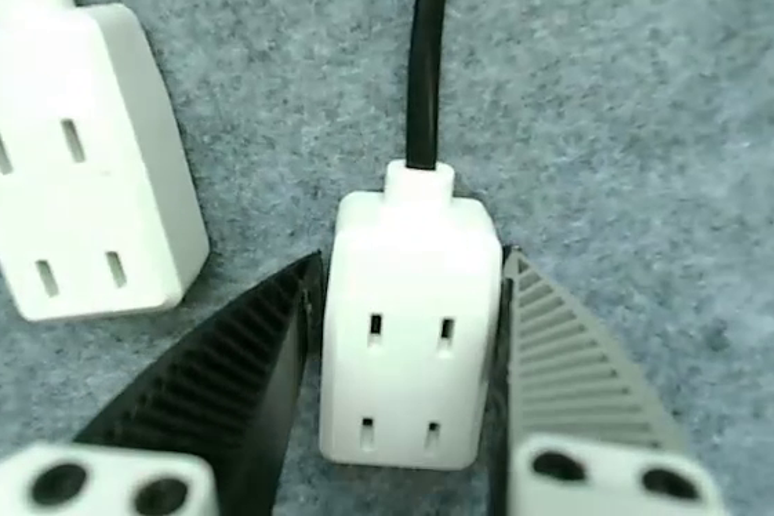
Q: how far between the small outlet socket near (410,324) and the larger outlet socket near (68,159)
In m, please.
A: roughly 0.059 metres
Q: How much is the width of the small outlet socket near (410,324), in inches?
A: roughly 1.1 inches
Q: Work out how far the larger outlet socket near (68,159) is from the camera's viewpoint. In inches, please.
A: roughly 3.5 inches
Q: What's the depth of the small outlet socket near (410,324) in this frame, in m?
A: roughly 0.104 metres
